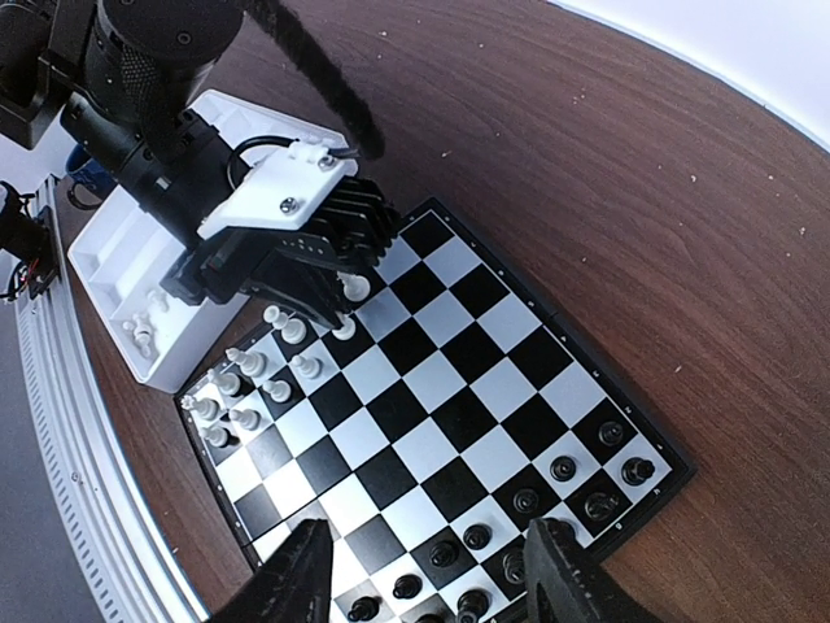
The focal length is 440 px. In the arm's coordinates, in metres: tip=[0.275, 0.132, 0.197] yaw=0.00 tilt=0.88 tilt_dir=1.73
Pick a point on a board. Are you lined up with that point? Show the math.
Board: at (433, 415)
Spot straight below the gripper: (484, 519)
Gap right in the picture ≈ -0.030 m
Gap up in the picture ≈ 0.068 m
Picture right, in the arm's axes = (cos(yaw), sin(yaw)) = (cos(0.00), sin(0.00)) = (1.000, 0.000)
Picture up, in the arm's axes = (-sin(yaw), cos(yaw)) = (0.000, 1.000)
Move = gap right × picture right + gap up × picture up = -0.030 × (1.000, 0.000) + 0.068 × (0.000, 1.000) = (-0.030, 0.068) m
Target = tip + move = (0.275, 0.132) + (-0.030, 0.068) = (0.245, 0.200) m
Length of the move = √((-0.030)² + 0.068²) = 0.074 m
Lined up (within 0.02 m)? 0.074 ≥ 0.02, so no
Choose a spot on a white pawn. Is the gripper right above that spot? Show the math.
White pawn: at (252, 364)
Spot straight below the gripper: (484, 519)
Gap right in the picture ≈ -0.168 m
Gap up in the picture ≈ 0.111 m
Picture right, in the arm's axes = (cos(yaw), sin(yaw)) = (cos(0.00), sin(0.00)) = (1.000, 0.000)
Picture up, in the arm's axes = (-sin(yaw), cos(yaw)) = (0.000, 1.000)
Move = gap right × picture right + gap up × picture up = -0.168 × (1.000, 0.000) + 0.111 × (0.000, 1.000) = (-0.168, 0.111) m
Target = tip + move = (0.275, 0.132) + (-0.168, 0.111) = (0.107, 0.243) m
Length of the move = √((-0.168)² + 0.111²) = 0.201 m
Lined up (within 0.02 m)? 0.201 ≥ 0.02, so no
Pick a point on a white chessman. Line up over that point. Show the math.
White chessman: at (247, 418)
Spot straight below the gripper: (484, 519)
Gap right in the picture ≈ -0.166 m
Gap up in the picture ≈ 0.068 m
Picture right, in the arm's axes = (cos(yaw), sin(yaw)) = (cos(0.00), sin(0.00)) = (1.000, 0.000)
Picture up, in the arm's axes = (-sin(yaw), cos(yaw)) = (0.000, 1.000)
Move = gap right × picture right + gap up × picture up = -0.166 × (1.000, 0.000) + 0.068 × (0.000, 1.000) = (-0.166, 0.068) m
Target = tip + move = (0.275, 0.132) + (-0.166, 0.068) = (0.109, 0.200) m
Length of the move = √((-0.166)² + 0.068²) = 0.179 m
Lined up to begin with (within 0.02 m)? 0.179 ≥ 0.02, so no
